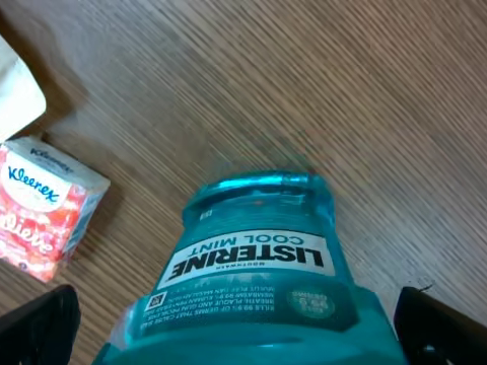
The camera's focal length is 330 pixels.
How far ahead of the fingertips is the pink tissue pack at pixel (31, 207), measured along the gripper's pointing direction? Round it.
Around 8 cm to go.
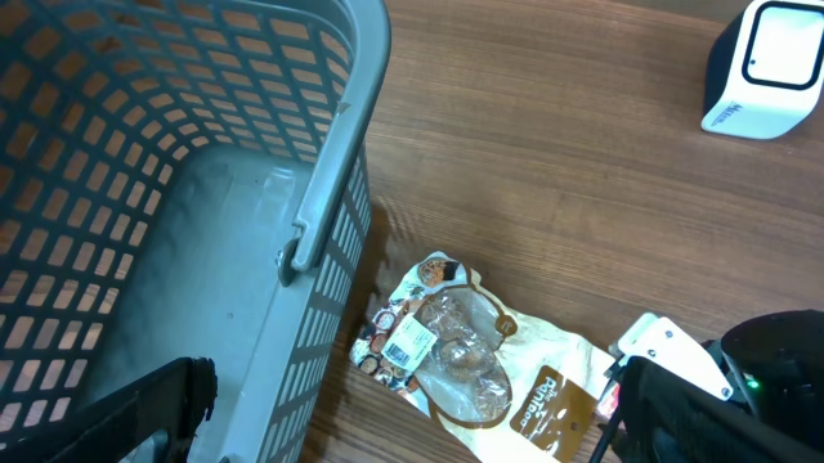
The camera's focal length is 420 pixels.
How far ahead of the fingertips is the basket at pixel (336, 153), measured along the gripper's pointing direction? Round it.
Around 12 cm to go.
